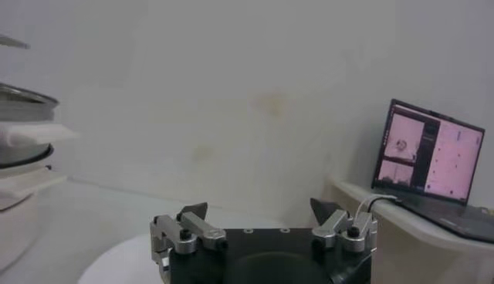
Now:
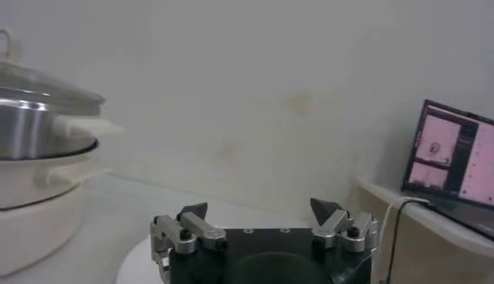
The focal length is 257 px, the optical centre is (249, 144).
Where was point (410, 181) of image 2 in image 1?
[379, 178]
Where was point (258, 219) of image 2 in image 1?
[232, 222]
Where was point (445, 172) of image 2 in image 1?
[411, 168]
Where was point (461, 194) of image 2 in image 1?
[426, 189]
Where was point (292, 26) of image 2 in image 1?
[262, 26]
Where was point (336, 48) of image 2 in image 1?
[306, 48]
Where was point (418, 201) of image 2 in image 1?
[387, 197]
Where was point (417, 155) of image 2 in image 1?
[386, 153]
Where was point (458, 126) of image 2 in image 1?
[422, 124]
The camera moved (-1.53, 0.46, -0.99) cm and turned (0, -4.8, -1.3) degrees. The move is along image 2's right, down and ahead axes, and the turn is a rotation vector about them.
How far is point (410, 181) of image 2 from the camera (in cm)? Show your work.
In image 1: (379, 178)
Lens distortion: small
Without the rotation = (379, 178) rotated by (0, 4.8, 1.3) degrees = (406, 183)
Shift in x = 406 − 410 = -4 px, too small to triangulate
Depth by eye ≈ 68.0 cm
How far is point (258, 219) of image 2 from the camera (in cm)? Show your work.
In image 1: (232, 222)
Lens distortion: small
Without the rotation = (232, 222) rotated by (0, 4.8, 1.3) degrees = (252, 222)
Shift in x = 252 − 258 = -6 px, too small to triangulate
Depth by eye ≈ 65.0 cm
